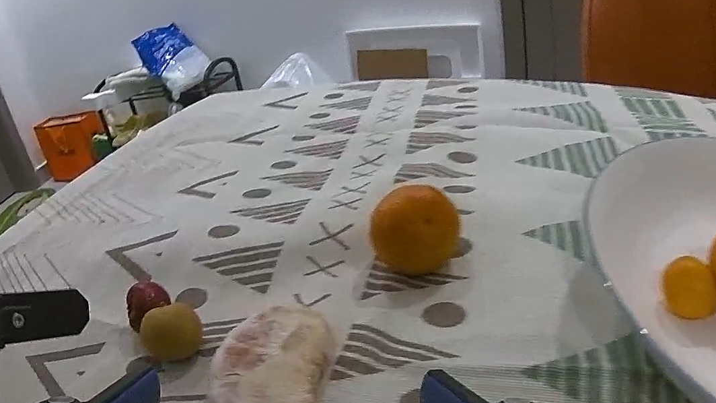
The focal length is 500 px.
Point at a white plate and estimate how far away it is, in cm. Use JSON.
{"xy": [661, 203], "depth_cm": 19.5}
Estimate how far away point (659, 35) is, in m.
0.466
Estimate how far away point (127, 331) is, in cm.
24.0
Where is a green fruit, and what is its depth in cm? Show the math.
Location: (171, 331)
Edges: (141, 340), (201, 325)
Apparent span = √((201 − 141)² + (340 − 325)²) = 62 px
True span ≈ 2.7 cm
Distance from the camera = focal length × true span ÷ apparent span = 500 × 2.7 ÷ 62 = 21.8 cm
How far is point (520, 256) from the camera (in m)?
0.218
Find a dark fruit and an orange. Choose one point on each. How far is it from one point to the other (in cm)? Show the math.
Dark fruit: at (145, 294), depth ≈ 22.9 cm
Orange: at (414, 221), depth ≈ 21.4 cm
Gap across the image ≈ 12.6 cm
Depth gap = 22.9 − 21.4 = 1.5 cm
Total distance = √(gap across the image² + depth gap²) = √(12.6² + 1.5²) = 12.7 cm
